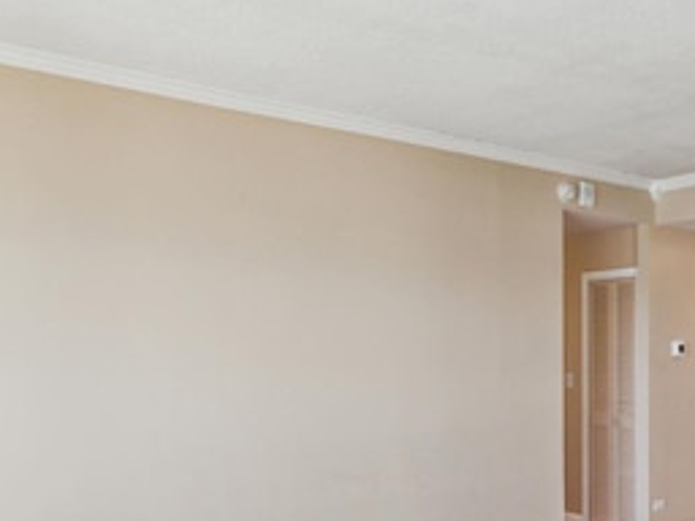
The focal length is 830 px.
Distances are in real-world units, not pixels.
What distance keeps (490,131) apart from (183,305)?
6.91ft

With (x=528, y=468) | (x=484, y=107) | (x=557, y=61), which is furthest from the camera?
(x=528, y=468)

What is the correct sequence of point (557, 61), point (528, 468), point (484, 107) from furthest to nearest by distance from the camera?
point (528, 468) > point (484, 107) > point (557, 61)

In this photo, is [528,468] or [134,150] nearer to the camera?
[134,150]

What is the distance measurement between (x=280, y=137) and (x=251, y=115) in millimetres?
193

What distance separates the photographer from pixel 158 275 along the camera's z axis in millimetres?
4296

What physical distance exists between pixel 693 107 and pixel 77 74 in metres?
3.12

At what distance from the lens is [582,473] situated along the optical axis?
21.7ft

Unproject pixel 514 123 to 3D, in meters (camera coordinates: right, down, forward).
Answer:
(1.00, -0.79, 4.89)

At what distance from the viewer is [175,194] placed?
439 centimetres

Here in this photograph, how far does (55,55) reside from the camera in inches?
163

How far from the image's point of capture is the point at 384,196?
5023 mm

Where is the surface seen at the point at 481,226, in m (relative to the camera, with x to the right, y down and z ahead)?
(0.90, -0.21, 5.39)

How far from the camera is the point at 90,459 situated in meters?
4.04

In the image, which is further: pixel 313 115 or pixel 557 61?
pixel 313 115

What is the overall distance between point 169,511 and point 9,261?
54.7 inches

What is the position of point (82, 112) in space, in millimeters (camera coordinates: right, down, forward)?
(-1200, -665, 4222)

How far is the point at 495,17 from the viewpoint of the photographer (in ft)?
11.2

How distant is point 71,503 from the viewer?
156 inches

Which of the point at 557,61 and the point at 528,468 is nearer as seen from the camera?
the point at 557,61

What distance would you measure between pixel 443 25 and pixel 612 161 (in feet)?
8.63

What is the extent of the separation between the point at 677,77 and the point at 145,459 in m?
3.20

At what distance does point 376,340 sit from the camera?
4.90 metres
